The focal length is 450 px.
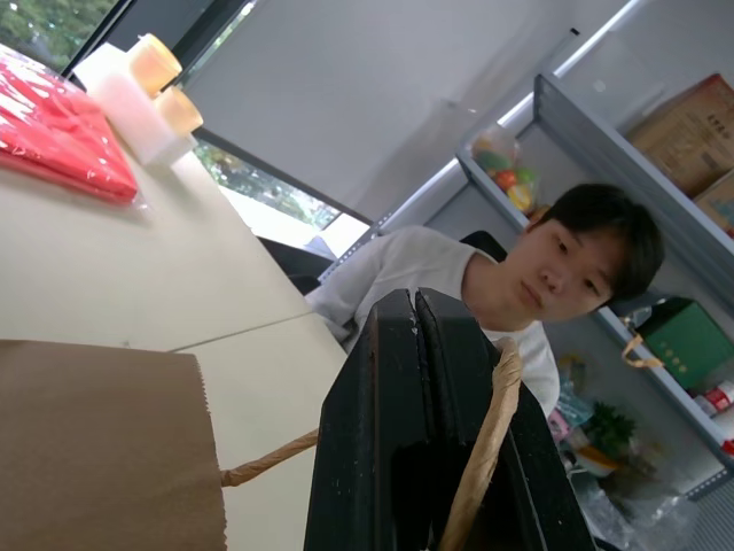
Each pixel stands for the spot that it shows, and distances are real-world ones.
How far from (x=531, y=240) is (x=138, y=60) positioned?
2.028ft

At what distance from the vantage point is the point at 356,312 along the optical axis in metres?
0.912

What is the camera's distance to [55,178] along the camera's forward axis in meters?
0.399

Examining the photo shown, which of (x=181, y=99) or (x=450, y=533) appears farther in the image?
(x=181, y=99)

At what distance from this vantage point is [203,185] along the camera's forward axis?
687mm

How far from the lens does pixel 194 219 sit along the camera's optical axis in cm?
58.9

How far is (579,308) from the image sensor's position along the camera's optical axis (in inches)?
27.90

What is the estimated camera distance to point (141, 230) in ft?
1.543

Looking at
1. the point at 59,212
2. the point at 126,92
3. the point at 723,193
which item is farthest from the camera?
the point at 723,193

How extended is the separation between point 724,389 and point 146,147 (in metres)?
1.602

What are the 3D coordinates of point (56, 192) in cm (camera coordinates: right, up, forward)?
(-27.6, 7.6, 40.1)

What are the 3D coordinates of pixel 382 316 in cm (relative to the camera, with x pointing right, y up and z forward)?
(0.3, -0.7, 7.7)

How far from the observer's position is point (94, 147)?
463mm

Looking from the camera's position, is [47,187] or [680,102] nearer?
[47,187]

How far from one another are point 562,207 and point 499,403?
720mm

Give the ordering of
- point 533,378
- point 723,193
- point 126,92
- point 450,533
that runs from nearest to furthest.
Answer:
1. point 450,533
2. point 126,92
3. point 533,378
4. point 723,193

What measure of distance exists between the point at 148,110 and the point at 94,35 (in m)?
0.541

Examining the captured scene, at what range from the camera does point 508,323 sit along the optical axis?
776mm

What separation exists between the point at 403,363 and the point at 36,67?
1.918 feet

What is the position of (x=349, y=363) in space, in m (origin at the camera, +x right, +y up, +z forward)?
(-0.003, -0.014, 0.075)

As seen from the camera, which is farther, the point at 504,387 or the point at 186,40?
the point at 186,40

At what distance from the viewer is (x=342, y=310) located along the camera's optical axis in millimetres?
907

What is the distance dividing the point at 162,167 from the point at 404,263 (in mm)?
447
